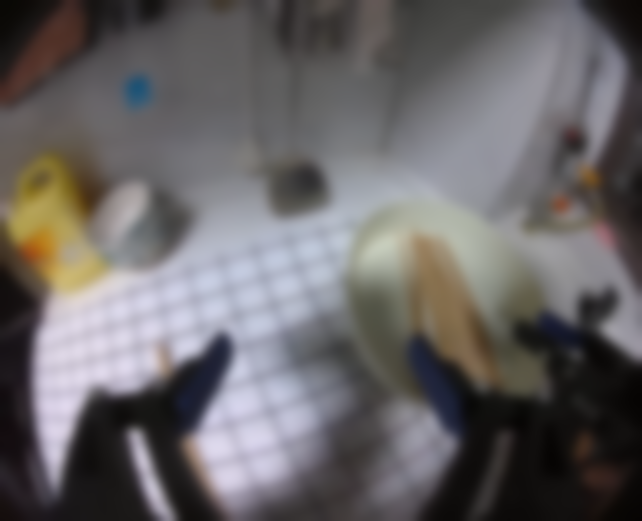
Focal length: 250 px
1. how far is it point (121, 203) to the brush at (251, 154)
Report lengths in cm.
approx 21.1 centimeters
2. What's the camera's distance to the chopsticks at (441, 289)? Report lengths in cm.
It's 29.4 centimeters away.
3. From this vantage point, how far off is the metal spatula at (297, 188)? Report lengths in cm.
34.2 centimeters, roughly.
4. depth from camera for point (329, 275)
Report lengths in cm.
Roughly 32.1 centimeters from the viewpoint.
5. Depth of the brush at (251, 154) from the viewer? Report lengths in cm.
That's 33.9 centimeters.
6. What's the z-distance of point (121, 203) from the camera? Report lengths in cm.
Point (121, 203) sits about 25.4 centimeters away.
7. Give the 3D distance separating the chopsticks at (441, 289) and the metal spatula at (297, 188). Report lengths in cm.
That's roughly 24.4 centimeters.
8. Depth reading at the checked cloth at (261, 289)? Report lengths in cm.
About 29.8 centimeters from the camera.
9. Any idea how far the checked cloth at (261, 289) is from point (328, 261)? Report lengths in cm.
Roughly 9.7 centimeters in a straight line.
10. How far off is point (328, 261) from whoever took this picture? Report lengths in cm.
Roughly 33.1 centimeters.
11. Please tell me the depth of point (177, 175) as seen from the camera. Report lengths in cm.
31.7 centimeters or so.
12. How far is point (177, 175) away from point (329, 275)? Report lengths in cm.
Looks like 28.2 centimeters.
